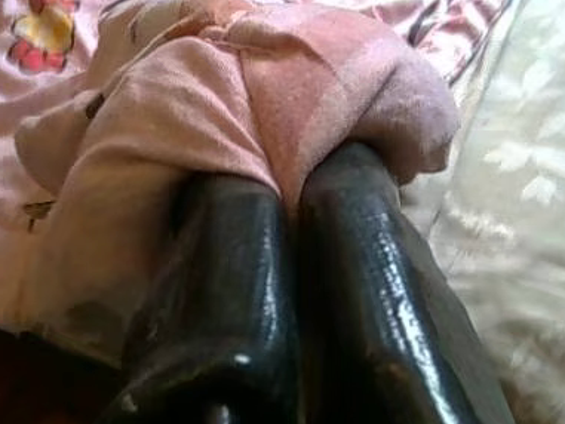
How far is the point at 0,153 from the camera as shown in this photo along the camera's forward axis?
0.490 meters

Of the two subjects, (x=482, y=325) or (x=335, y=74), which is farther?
(x=482, y=325)

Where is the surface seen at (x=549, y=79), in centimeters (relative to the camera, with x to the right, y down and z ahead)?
(24.6, -12.3, 55.0)

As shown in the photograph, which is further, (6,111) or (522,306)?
(6,111)

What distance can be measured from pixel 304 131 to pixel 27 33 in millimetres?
557

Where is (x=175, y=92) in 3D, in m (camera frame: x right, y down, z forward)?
(-0.015, -0.017, 0.082)

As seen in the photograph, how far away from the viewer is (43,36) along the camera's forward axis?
1.805ft

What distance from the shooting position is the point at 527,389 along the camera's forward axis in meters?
0.390

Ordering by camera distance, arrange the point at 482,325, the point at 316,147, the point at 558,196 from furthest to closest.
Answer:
the point at 558,196 → the point at 482,325 → the point at 316,147

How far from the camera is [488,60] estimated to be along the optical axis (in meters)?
0.558

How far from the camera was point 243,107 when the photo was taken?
0.082 meters

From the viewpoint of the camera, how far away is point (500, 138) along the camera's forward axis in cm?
50.1

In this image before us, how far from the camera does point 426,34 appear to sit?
0.541 m

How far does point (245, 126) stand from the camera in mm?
81

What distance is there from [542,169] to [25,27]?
48.5 cm

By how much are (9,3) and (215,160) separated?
60.5 cm

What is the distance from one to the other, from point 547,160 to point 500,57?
0.426 feet

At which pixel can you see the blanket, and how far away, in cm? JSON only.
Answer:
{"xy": [236, 79], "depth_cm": 8.6}
